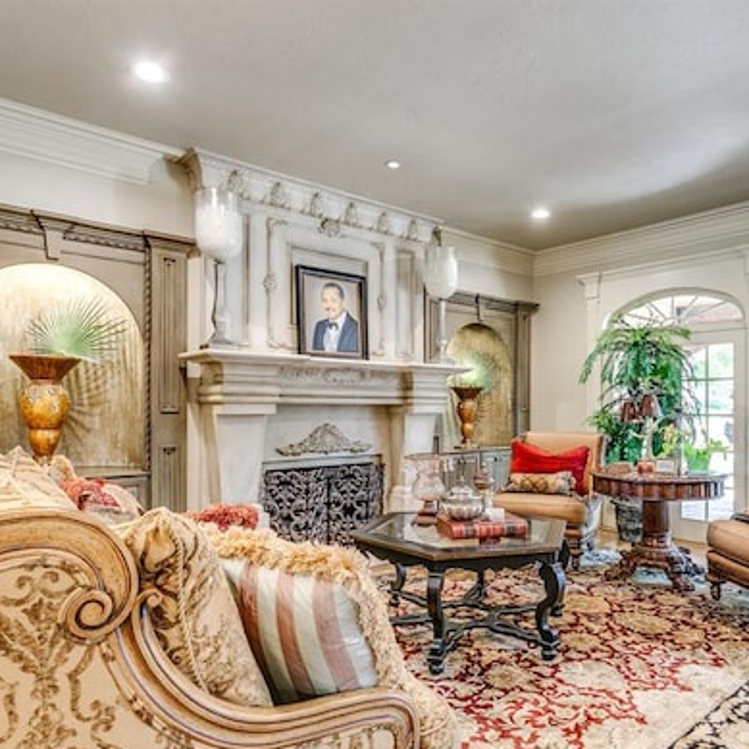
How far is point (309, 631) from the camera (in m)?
1.066
